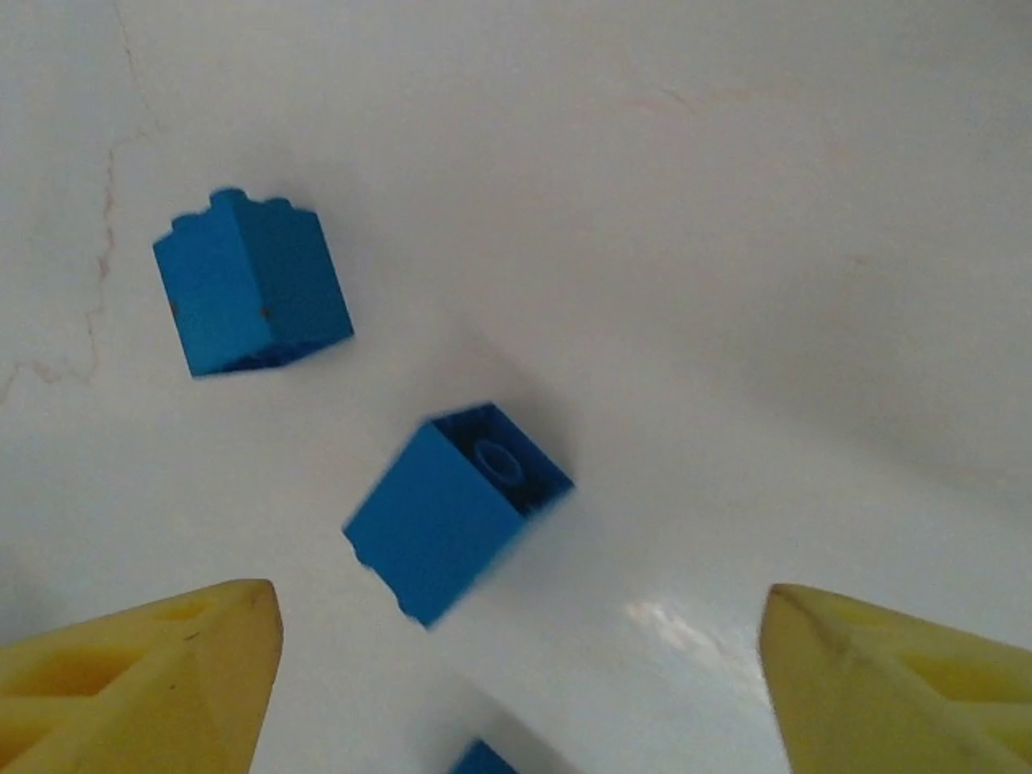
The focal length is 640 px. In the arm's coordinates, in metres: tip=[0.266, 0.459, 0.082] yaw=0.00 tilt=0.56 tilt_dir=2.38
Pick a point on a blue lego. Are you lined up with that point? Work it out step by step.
Blue lego: pixel (245, 266)
Spot straight below the gripper: (631, 506)
Error right in the image ~ -0.090 m
Error up in the image ~ 0.057 m
Image right, in the arm's axes = (cos(yaw), sin(yaw)) = (cos(0.00), sin(0.00)) = (1.000, 0.000)
Image up, in the arm's axes = (-sin(yaw), cos(yaw)) = (0.000, 1.000)
Move = error right * image right + error up * image up = -0.090 * (1.000, 0.000) + 0.057 * (0.000, 1.000) = (-0.090, 0.057) m
New position = tip + move = (0.266, 0.459) + (-0.090, 0.057) = (0.176, 0.516) m
Distance to move = sqrt((-0.090)**2 + 0.057**2) = 0.107 m
Lined up (within 0.02 m)? 0.107 >= 0.02, so no
